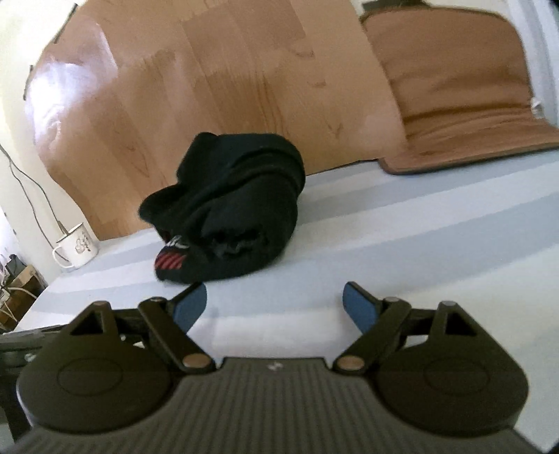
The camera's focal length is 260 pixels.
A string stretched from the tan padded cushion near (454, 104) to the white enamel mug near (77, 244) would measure thirty-one inches.
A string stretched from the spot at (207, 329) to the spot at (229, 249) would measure three inches.
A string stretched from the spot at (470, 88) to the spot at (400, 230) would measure thirteen inches.
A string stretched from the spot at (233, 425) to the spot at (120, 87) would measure twenty-one inches.
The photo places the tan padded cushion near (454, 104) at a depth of twelve inches.
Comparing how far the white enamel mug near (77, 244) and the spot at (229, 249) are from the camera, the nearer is the spot at (229, 249).
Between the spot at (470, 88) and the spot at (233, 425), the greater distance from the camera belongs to the spot at (470, 88).
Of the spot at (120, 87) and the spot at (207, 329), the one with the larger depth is the spot at (120, 87).
